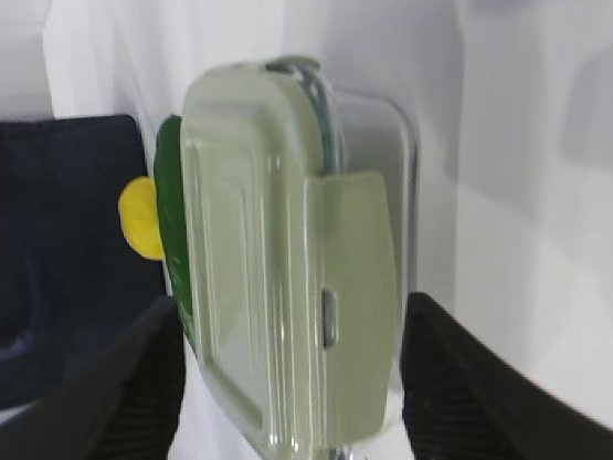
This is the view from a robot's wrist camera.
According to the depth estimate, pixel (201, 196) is 20.8 centimetres from the camera.
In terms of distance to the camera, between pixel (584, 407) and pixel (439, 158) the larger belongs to pixel (439, 158).
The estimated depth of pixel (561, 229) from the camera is 14.6 centimetres.
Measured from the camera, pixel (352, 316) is 16.1 centimetres away.
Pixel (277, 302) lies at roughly 16.5 centimetres from the camera.
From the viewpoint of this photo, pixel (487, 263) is 16.9 centimetres away.
